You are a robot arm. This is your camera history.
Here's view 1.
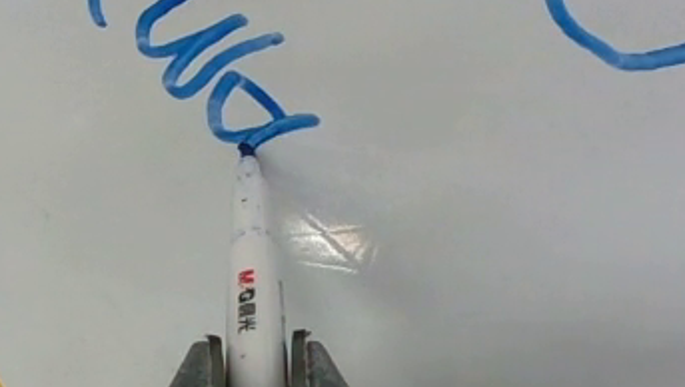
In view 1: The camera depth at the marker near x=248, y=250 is 6.2 inches.
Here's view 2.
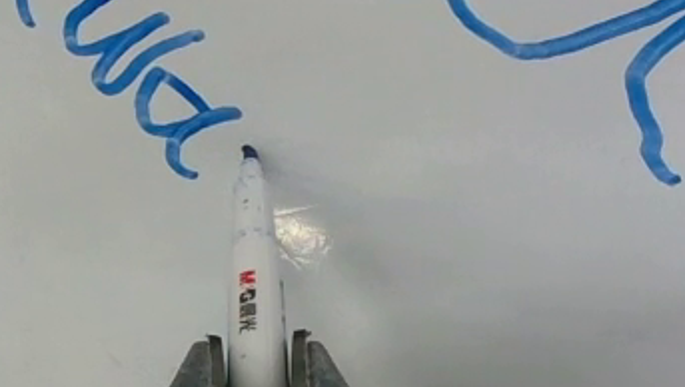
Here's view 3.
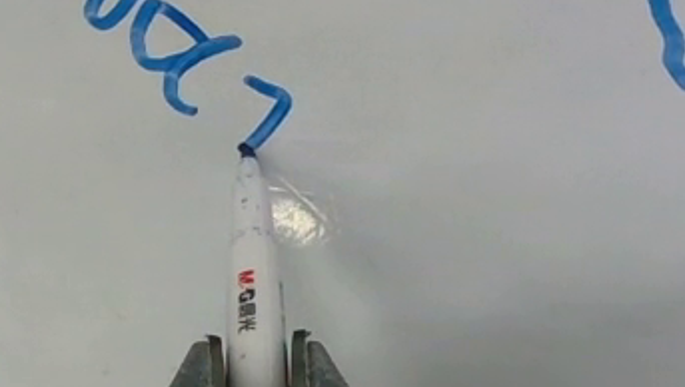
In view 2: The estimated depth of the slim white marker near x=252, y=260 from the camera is 6.1 inches.
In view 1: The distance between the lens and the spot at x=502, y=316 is 7.0 inches.
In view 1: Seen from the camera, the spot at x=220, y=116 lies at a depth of 7.4 inches.
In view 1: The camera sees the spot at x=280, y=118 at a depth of 7.2 inches.
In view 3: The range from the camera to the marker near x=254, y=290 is 5.9 inches.
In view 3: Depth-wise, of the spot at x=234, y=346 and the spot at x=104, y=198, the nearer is the spot at x=234, y=346.
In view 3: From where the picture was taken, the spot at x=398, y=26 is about 6.6 inches away.
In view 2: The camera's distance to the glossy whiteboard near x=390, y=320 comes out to 7.6 inches.
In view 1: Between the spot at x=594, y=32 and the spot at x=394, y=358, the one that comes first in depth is the spot at x=594, y=32.
